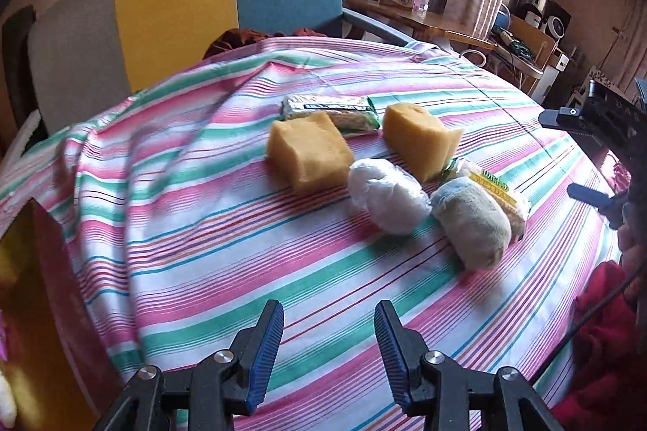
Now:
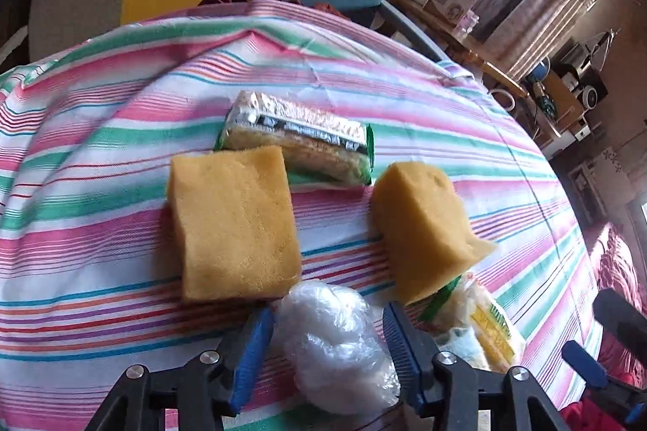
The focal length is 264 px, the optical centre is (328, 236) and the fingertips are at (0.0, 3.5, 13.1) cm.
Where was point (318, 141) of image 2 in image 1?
[341, 109]
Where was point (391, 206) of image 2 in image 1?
[394, 129]
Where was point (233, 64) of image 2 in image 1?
[269, 84]
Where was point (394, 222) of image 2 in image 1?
[396, 135]
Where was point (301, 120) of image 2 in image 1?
[327, 102]
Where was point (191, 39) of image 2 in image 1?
[234, 74]
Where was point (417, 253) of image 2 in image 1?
[415, 144]
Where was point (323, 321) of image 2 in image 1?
[374, 171]
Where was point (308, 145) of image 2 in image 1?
[337, 113]
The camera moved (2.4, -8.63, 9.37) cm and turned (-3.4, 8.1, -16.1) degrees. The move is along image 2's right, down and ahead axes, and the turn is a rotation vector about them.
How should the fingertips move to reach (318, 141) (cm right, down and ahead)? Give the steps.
Match in image 1: (341, 109)
Lens distortion: too large to triangulate
Depth: about 16.1 cm
Right of the camera: about -0.6 cm
Down from the camera: about -6.1 cm
From the fingertips = (right, down, depth) - fingertips = (-0.6, -6.1, 16.1) - (0.0, 3.5, 13.1) = (-0.6, -9.6, 3.0) cm
If I closed now, would that point be between the fingertips? no
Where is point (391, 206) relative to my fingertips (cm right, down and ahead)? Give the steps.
Match in image 1: (394, 129)
Lens distortion: too large to triangulate
Depth: about 15.3 cm
Right of the camera = (x - centre x) * depth / focal length = (391 - 328) * 15.3 / 264 = 3.7 cm
Down from the camera = (y - centre y) * depth / focal length = (206 - 236) * 15.3 / 264 = -1.7 cm
From the fingertips = (right, down, depth) - fingertips = (3.7, -1.7, 15.3) - (0.0, 3.5, 13.1) = (3.7, -5.2, 2.2) cm
If I closed now, would that point be between the fingertips? no
